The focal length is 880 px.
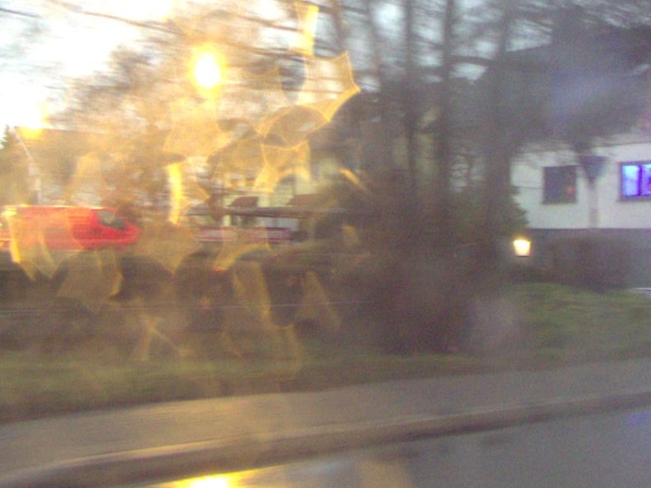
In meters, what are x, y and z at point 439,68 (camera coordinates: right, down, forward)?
(1.86, -2.78, 14.74)

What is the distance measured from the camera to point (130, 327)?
13.5 metres

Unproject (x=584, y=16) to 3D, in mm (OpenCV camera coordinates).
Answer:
(2458, -2105, 8701)

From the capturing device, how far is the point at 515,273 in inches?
779

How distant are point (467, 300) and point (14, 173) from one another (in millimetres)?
51597

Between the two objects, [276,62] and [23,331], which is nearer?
[23,331]

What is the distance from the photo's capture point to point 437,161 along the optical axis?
14854 mm

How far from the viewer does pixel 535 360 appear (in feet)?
33.1

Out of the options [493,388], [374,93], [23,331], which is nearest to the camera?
[493,388]

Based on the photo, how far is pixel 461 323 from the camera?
590 inches

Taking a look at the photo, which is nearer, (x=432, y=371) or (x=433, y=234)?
(x=432, y=371)

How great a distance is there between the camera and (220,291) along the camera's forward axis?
49.6 ft

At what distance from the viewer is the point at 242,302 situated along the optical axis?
14.7m

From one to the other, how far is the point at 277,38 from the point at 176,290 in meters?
4.38

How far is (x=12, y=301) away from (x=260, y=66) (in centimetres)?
669

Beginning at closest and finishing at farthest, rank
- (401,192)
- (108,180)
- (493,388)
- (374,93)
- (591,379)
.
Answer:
1. (493,388)
2. (591,379)
3. (374,93)
4. (401,192)
5. (108,180)

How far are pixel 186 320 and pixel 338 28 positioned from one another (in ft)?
16.6

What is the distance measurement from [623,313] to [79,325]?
876cm

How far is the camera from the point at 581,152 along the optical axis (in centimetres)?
1932

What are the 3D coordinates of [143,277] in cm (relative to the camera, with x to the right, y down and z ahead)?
(-308, 55, 1457)

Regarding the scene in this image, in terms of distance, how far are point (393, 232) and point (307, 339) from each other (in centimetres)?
235

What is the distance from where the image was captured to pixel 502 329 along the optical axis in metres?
15.1

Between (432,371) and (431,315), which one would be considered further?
(431,315)
